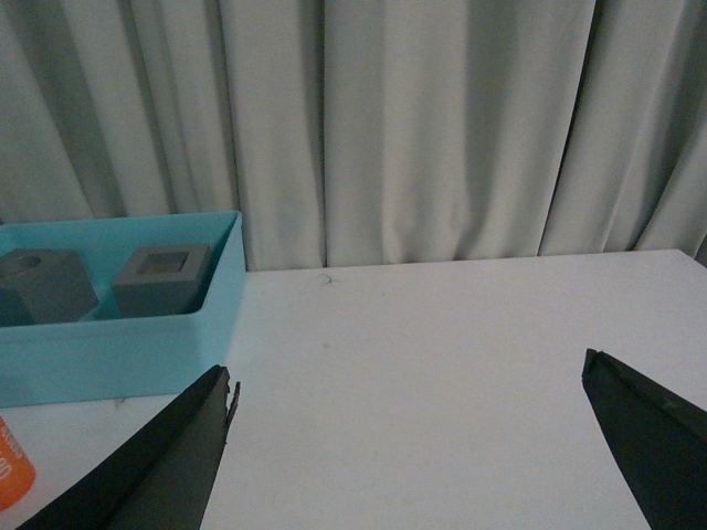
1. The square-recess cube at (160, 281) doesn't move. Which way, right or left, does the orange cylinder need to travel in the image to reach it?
Right
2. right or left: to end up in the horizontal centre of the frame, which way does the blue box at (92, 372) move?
Right
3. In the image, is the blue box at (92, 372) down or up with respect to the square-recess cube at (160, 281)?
Down
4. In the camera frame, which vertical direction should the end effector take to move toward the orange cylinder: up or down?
Down
